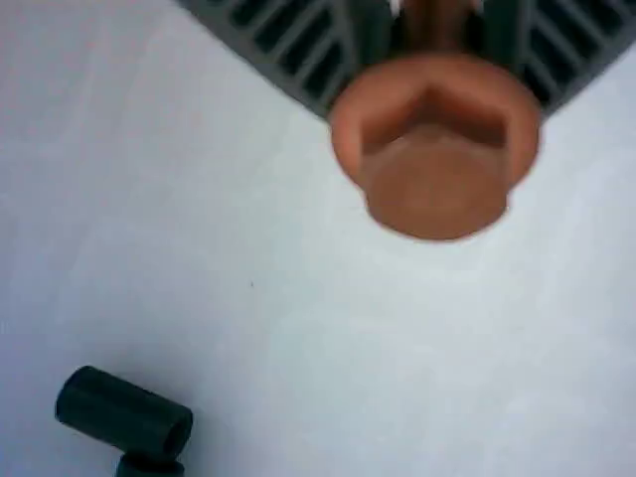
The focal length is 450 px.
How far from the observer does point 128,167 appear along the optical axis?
0.25 metres

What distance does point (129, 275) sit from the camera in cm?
25.6

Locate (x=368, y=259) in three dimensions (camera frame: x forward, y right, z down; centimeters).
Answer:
(27.5, 3.7, 1.7)

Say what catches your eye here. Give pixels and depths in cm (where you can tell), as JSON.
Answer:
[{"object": "white paper", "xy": [298, 327], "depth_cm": 27.4}, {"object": "copper bolt", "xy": [433, 149]}]

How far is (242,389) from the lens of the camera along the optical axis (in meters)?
0.27

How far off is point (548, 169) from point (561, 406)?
16.1 cm

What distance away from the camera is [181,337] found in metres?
0.26

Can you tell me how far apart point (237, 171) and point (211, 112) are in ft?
0.11

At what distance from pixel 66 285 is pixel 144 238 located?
0.05m

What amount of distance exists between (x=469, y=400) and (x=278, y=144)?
20.5 cm

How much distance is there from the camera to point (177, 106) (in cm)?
24.8

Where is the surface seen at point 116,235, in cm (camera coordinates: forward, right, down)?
(25.2, -10.6, 0.1)

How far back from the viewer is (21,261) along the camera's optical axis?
9.70 inches

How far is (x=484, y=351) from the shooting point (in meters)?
0.29

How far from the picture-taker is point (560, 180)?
0.944 feet
